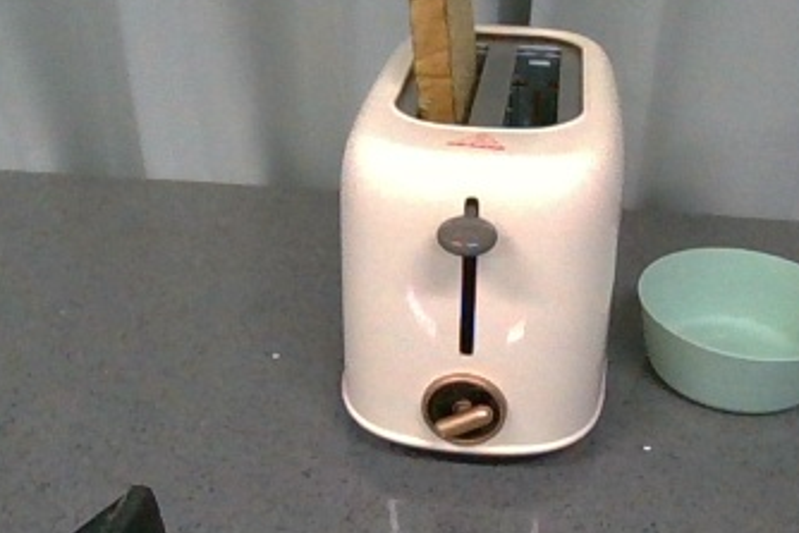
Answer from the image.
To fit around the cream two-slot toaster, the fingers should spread five inches.
